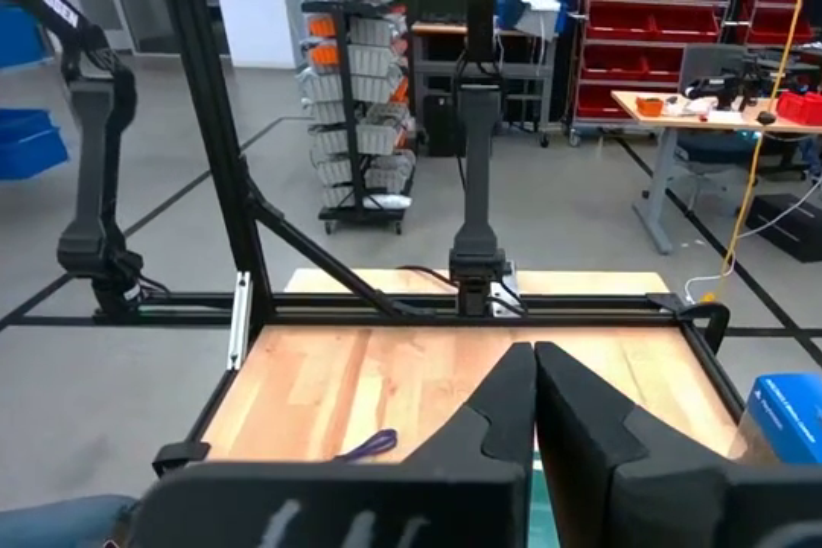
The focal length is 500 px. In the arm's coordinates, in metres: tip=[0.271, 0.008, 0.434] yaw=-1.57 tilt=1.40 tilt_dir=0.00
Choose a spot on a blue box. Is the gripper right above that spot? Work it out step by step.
Blue box: pixel (801, 425)
Spot straight below the gripper: below the picture
Gap right in the picture ≈ 0.275 m
Gap up in the picture ≈ 0.228 m
Picture right, in the arm's axes = (cos(yaw), sin(yaw)) = (cos(-1.57), sin(-1.57)) = (0.001, -1.000)
Picture up, in the arm's axes = (-sin(yaw), cos(yaw)) = (1.000, 0.001)
Move = gap right × picture right + gap up × picture up = 0.275 × (0.001, -1.000) + 0.228 × (1.000, 0.001) = (0.228, -0.275) m
New position = tip + move = (0.271, 0.008) + (0.228, -0.275) = (0.499, -0.267) m
Distance to move = √(0.228² + (-0.275)²) = 0.357 m
Lined up (within 0.02 m)? 0.357 ≥ 0.02, so no
